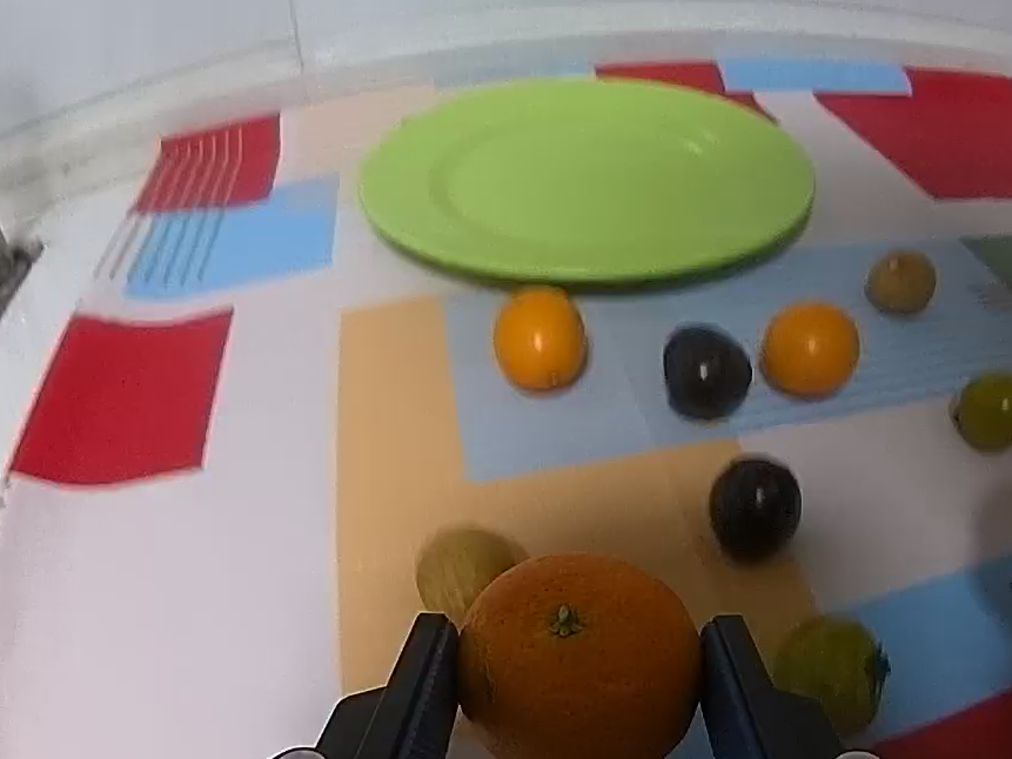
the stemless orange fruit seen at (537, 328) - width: 3.0 centimetres.
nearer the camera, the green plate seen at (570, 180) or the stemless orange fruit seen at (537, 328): The stemless orange fruit.
